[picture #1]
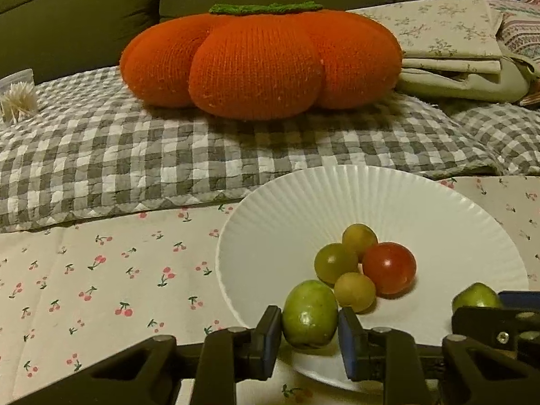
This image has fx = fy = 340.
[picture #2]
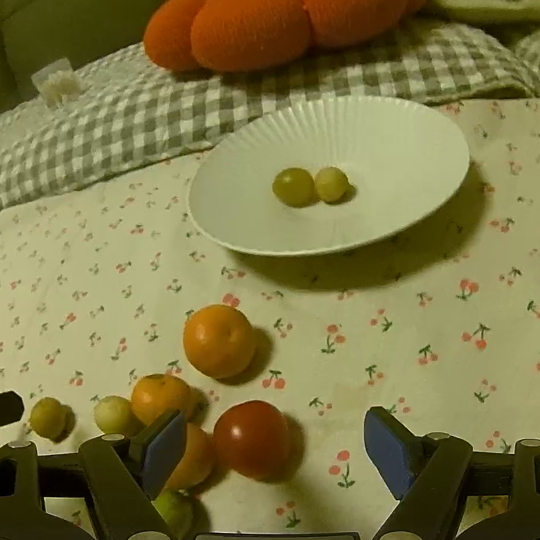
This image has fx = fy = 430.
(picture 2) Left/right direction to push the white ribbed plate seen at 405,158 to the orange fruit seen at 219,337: left.
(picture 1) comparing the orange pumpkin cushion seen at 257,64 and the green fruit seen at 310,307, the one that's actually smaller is the green fruit.
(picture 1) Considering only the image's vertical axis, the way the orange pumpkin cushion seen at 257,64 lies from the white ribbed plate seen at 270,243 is up.
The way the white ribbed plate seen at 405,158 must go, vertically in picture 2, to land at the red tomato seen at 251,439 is down.
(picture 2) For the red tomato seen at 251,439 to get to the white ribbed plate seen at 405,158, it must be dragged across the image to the right.
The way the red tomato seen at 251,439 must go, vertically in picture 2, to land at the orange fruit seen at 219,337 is up.
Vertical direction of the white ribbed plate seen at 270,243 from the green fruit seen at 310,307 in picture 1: up
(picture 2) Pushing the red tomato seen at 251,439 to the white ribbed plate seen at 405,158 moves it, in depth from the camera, farther
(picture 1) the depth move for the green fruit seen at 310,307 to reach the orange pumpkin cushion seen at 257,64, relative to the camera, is farther
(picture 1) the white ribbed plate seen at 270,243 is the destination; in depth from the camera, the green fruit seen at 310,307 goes farther
